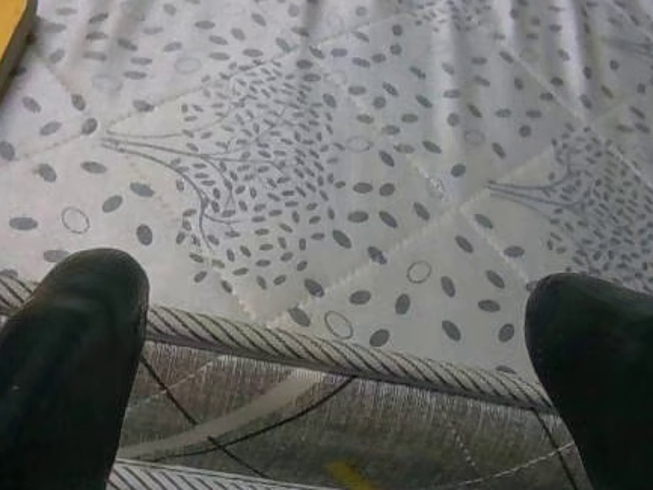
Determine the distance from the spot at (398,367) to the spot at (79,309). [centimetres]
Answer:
15.4
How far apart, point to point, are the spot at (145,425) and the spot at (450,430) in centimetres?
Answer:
10.6
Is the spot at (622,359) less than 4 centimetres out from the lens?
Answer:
no
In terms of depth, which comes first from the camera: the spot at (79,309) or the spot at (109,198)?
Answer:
spot at (79,309)
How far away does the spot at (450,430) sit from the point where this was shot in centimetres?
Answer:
22.0
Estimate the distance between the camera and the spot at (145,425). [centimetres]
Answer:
21.0
